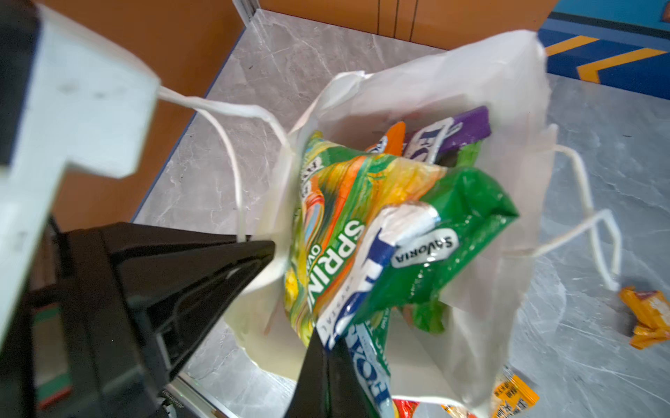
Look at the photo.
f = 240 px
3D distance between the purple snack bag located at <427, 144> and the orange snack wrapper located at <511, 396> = 0.341 metres.
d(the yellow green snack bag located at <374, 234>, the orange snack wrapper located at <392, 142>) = 0.107 metres.
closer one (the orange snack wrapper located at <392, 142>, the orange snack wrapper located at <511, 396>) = The orange snack wrapper located at <392, 142>.
